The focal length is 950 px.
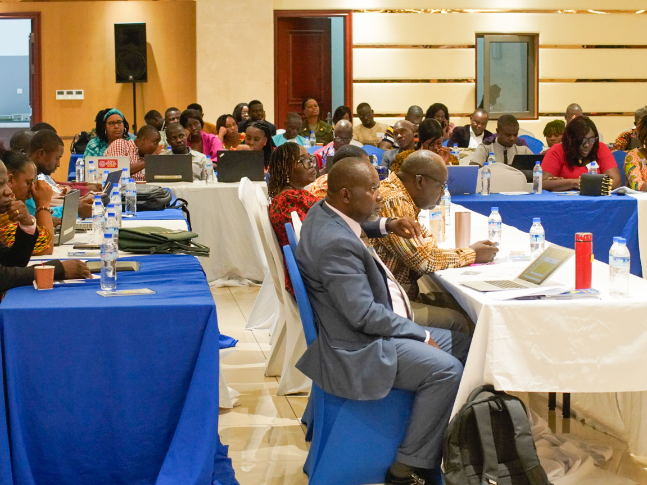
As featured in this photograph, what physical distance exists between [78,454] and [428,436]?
1.09m

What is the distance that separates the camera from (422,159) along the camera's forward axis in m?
3.82

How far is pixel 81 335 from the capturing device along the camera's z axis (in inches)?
111

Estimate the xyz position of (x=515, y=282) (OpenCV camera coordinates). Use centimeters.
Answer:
(67, 14, 330)

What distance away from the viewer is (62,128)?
41.8 feet

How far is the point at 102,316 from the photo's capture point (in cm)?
283

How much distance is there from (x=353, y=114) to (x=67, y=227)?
8379 mm

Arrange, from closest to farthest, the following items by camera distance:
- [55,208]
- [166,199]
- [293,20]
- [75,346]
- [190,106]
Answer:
[75,346] → [55,208] → [166,199] → [190,106] → [293,20]

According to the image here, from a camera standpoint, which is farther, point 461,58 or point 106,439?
point 461,58

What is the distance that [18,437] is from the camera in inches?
111

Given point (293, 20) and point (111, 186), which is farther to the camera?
point (293, 20)

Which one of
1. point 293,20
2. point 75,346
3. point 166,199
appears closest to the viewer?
point 75,346

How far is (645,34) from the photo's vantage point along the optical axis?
41.5ft

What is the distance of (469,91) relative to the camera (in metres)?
12.5

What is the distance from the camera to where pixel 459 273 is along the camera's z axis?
3.57 metres

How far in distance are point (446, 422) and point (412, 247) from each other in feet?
2.64

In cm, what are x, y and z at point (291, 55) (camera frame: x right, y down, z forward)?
(-42, -245, 1254)

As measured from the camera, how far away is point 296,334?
4.04m

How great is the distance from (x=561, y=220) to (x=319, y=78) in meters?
6.97

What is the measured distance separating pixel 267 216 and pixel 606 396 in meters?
1.62

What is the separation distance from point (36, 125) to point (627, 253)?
6361 mm

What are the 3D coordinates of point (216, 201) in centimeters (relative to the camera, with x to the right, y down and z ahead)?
(-79, -30, 702)

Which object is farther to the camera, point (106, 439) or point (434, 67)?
point (434, 67)
